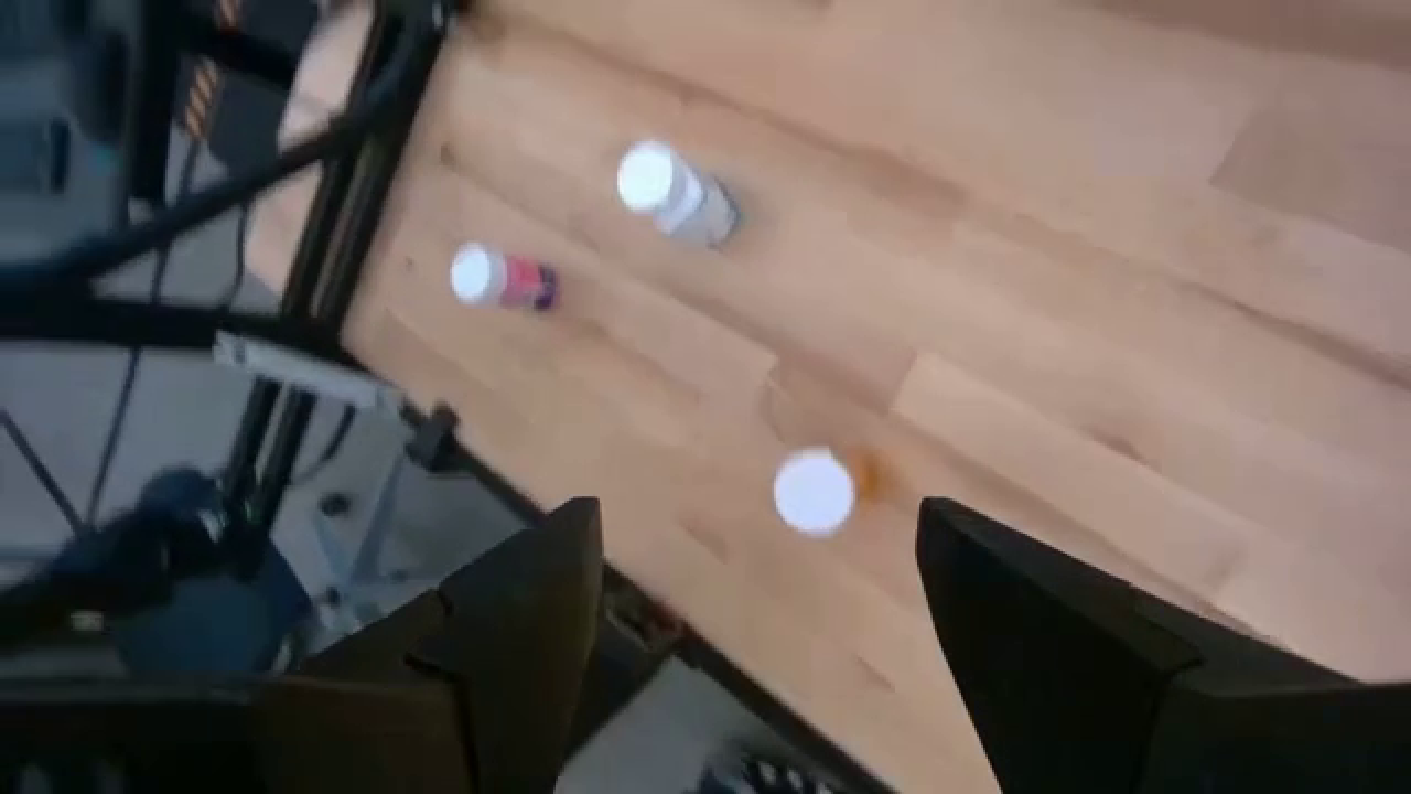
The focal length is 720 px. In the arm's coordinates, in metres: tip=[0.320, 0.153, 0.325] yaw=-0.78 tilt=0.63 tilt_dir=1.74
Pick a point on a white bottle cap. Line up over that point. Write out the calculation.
White bottle cap: pixel (649, 173)
Where the gripper would land: (1024, 429)
Error right in the picture: about -0.195 m
Error up in the picture: about 0.147 m
Picture right, in the arm's axes = (cos(yaw), sin(yaw)) = (cos(-0.78), sin(-0.78)) = (0.711, -0.703)
Picture up, in the arm's axes = (-sin(yaw), cos(yaw)) = (0.703, 0.711)
Move = error right * picture right + error up * picture up = -0.195 * (0.711, -0.703) + 0.147 * (0.703, 0.711) = (-0.035, 0.242) m
Target = tip + move = (0.320, 0.153) + (-0.035, 0.242) = (0.285, 0.395) m
Distance to move = sqrt((-0.035)^2 + 0.242^2) = 0.245 m
Lined up already (within 0.02 m)? 0.245 >= 0.02, so no
